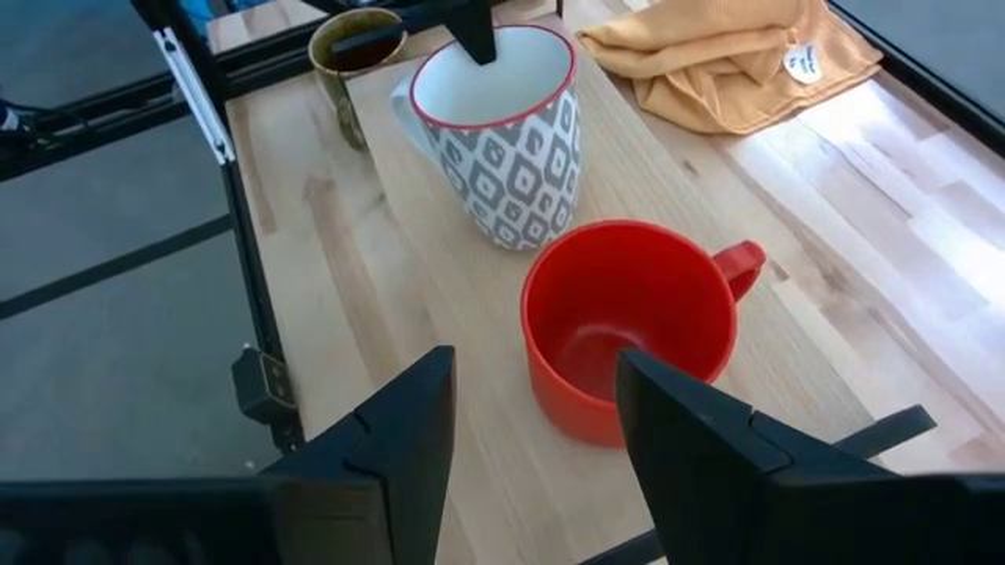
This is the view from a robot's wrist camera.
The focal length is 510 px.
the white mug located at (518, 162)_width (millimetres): 109
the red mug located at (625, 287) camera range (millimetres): 258
